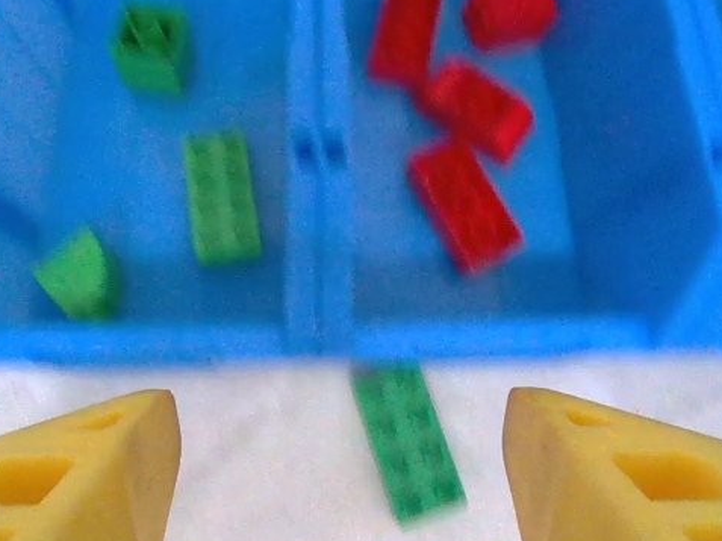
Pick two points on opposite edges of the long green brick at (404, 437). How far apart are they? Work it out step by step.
Actual span ≈ 3.4 cm
Opposite edges: (371, 449), (441, 425)
Span in pixels = √((441 − 371)² + (449 − 425)²) = 74 px
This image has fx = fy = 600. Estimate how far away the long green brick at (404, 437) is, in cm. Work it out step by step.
Depth = focal length × actual span ÷ span in pixels = 600 × 3.4 ÷ 74 = 27.6 cm
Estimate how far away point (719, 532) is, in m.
0.057
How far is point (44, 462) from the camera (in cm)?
7.0
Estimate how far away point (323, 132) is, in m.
0.209
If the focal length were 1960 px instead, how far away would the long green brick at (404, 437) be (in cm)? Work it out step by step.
Depth = focal length × actual span ÷ span in pixels = 1960 × 3.4 ÷ 74 = 90.1 cm
